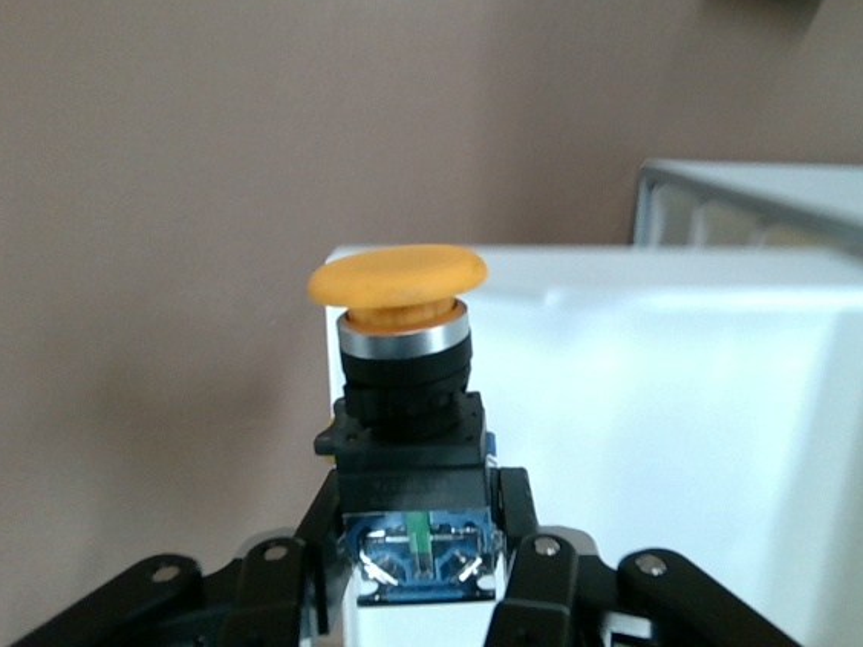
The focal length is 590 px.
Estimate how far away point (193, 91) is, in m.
0.40
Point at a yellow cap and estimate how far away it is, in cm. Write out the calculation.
Location: (398, 288)
Edge pixels: (317, 302), (486, 274)
Size in the image = √((486 - 317)² + (302 - 274)²) = 171 px
True size ≈ 3.7 cm
Distance = focal length · true size / size in the image = 590 · 3.7 / 171 = 12.8 cm
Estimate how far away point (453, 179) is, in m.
0.43
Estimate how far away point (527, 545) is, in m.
0.12
